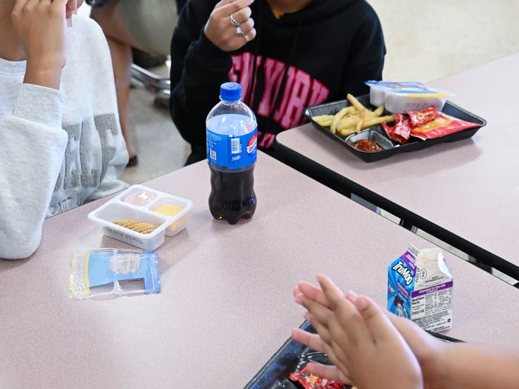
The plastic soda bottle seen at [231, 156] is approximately 0.07 meters in width.
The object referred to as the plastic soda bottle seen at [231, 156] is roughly 0.20 meters long.
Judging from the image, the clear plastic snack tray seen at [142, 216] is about 0.14 meters long.
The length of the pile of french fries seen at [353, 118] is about 0.13 meters.
